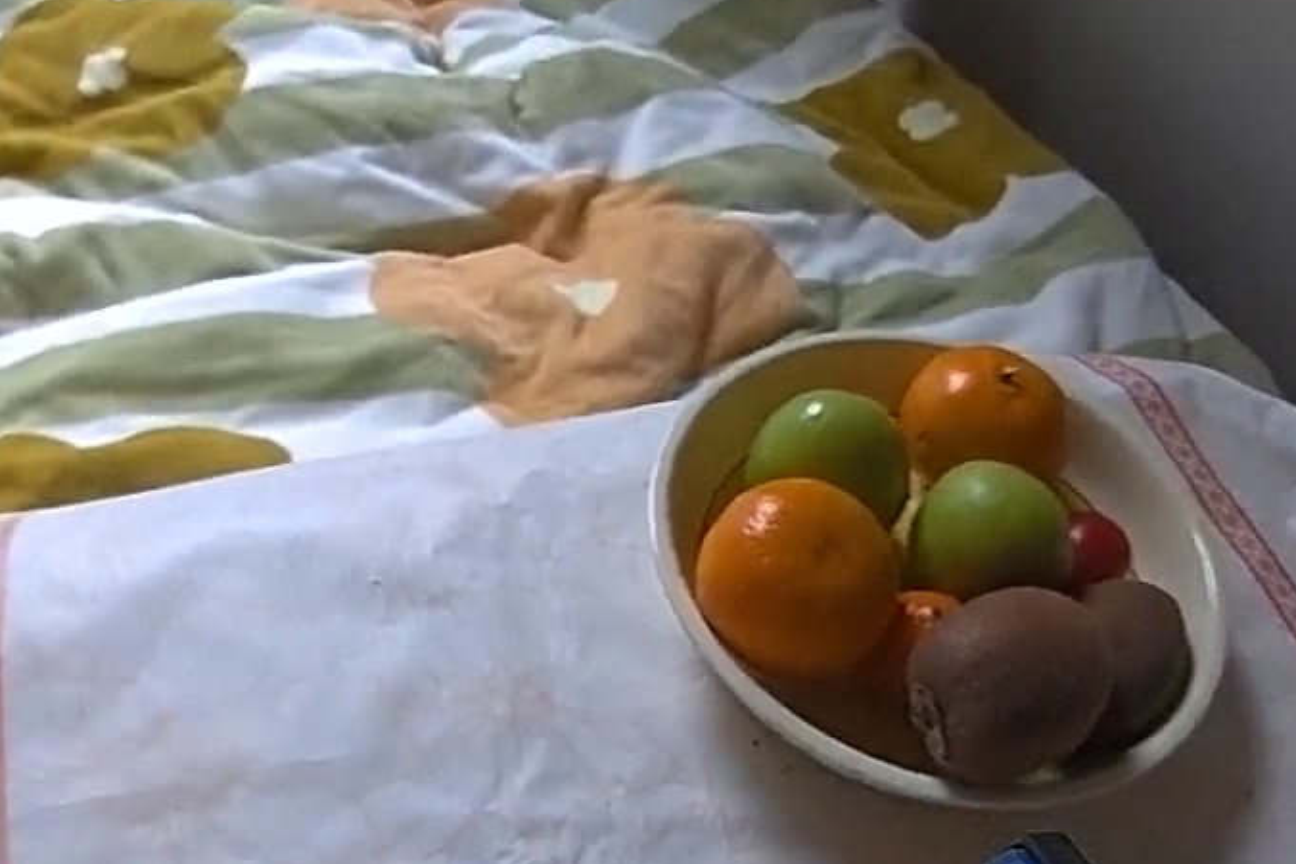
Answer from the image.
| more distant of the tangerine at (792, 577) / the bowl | the bowl |
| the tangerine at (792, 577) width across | 5.7 centimeters |
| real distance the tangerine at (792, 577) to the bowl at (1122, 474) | 16.8 centimeters |
